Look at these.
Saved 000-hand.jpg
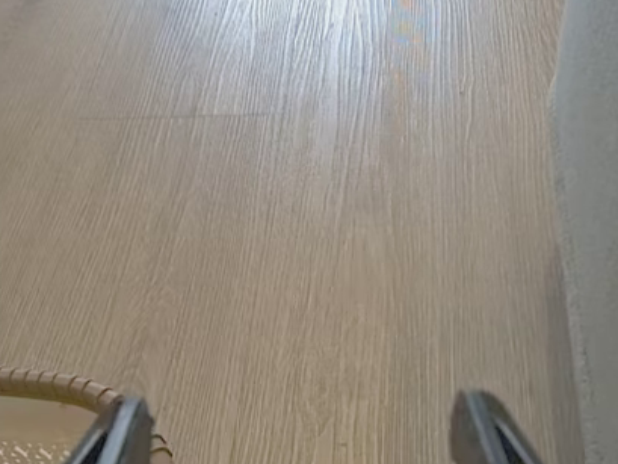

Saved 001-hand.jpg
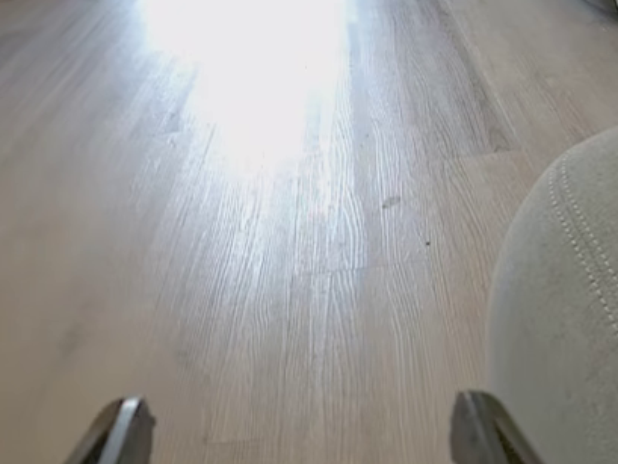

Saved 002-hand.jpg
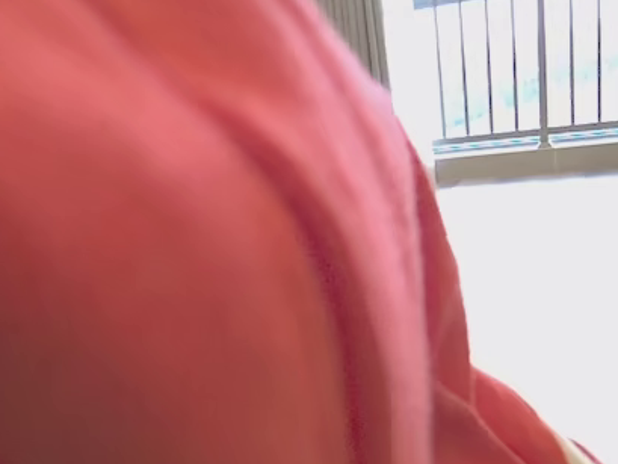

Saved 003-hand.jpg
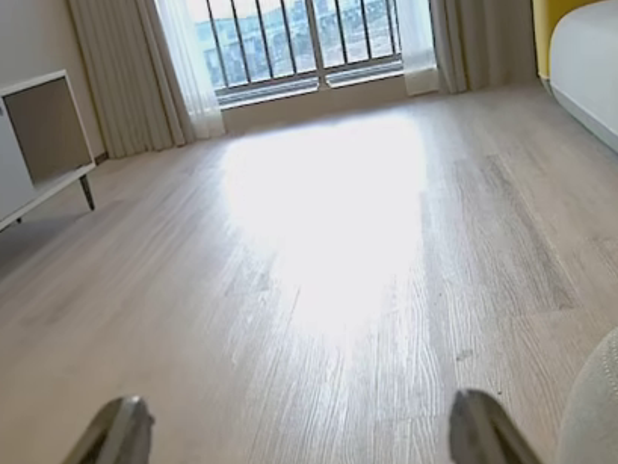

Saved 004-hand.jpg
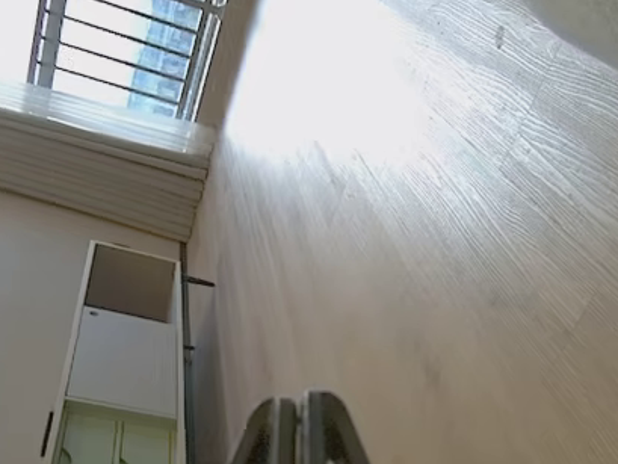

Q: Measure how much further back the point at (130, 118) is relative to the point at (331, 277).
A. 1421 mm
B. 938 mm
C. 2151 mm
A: C. 2151 mm
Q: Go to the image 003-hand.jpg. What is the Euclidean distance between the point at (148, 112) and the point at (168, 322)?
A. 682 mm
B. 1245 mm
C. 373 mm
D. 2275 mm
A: D. 2275 mm
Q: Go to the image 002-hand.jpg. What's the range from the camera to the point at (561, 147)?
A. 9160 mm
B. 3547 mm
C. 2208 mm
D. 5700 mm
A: B. 3547 mm
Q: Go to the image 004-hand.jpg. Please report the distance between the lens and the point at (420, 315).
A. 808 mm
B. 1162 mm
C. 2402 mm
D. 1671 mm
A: B. 1162 mm
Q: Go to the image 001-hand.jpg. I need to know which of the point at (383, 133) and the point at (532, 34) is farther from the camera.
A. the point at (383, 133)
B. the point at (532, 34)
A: B. the point at (532, 34)
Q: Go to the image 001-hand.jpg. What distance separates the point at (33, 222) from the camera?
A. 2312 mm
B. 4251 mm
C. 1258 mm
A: C. 1258 mm
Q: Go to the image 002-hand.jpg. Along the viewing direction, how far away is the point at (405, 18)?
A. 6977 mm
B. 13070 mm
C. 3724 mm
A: C. 3724 mm
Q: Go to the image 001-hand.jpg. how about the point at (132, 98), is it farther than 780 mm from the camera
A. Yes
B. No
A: A. Yes
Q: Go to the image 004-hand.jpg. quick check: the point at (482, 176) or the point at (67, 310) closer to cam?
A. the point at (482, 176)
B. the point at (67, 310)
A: A. the point at (482, 176)
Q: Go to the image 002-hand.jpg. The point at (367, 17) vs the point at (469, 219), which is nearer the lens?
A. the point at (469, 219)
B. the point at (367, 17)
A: A. the point at (469, 219)
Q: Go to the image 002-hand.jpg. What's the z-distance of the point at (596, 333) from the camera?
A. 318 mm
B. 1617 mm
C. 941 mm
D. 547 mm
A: B. 1617 mm
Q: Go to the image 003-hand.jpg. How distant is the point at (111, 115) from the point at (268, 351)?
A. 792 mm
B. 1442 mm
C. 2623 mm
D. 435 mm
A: C. 2623 mm
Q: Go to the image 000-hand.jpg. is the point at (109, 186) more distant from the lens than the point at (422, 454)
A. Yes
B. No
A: A. Yes
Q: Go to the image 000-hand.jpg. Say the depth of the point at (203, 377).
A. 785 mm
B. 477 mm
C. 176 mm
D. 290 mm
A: B. 477 mm
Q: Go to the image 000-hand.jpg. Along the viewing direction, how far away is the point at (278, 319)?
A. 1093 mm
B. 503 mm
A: B. 503 mm
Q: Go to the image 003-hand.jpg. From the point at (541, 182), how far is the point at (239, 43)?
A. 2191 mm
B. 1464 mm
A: A. 2191 mm
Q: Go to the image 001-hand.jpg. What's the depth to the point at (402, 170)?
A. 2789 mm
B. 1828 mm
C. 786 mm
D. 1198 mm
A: D. 1198 mm
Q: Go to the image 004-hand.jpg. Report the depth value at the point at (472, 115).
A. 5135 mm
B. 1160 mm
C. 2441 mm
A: B. 1160 mm
